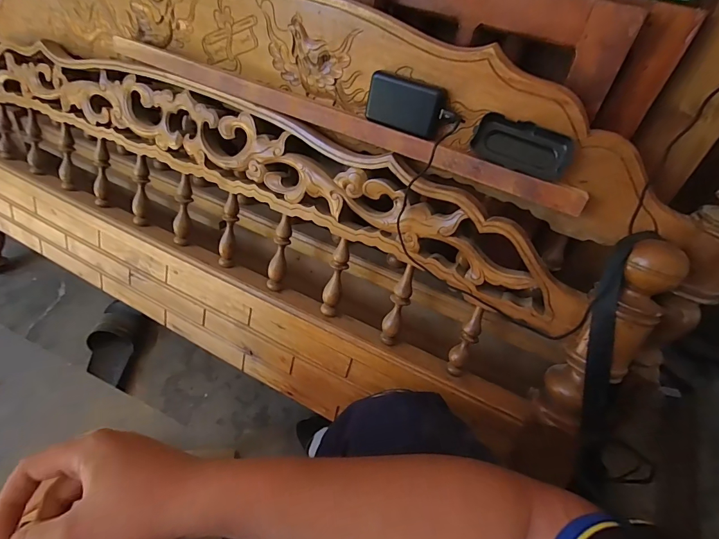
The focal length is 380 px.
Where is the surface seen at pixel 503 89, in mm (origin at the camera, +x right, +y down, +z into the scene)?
(169, -212, 437)

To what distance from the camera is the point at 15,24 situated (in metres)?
0.756

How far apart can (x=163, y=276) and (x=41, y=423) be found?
408 millimetres

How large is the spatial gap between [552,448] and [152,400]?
809 mm

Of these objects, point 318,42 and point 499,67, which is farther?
point 318,42

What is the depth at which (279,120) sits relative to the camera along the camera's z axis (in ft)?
1.811

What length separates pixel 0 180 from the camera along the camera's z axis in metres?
0.863

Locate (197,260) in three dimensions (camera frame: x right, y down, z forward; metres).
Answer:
(-0.291, -0.016, 0.689)

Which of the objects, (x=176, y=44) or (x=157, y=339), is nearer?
(x=176, y=44)

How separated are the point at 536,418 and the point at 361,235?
13.52 inches

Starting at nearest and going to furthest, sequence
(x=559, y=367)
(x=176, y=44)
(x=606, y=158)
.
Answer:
(x=606, y=158)
(x=559, y=367)
(x=176, y=44)

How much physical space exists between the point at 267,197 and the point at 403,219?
22.6cm

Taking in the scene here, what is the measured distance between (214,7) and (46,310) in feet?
2.996

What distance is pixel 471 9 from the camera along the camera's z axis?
0.453 metres

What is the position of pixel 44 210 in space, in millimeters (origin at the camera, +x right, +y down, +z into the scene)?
(-692, -131, 843)

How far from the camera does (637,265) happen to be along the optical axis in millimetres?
408

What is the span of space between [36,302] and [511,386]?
1211 mm

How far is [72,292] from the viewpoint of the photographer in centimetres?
104.3

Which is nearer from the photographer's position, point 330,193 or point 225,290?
point 330,193

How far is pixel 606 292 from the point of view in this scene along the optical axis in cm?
42.9

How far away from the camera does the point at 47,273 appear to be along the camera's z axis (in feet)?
3.580

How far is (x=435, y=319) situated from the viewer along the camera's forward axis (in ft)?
2.352

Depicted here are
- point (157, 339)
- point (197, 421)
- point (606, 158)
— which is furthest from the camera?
point (157, 339)
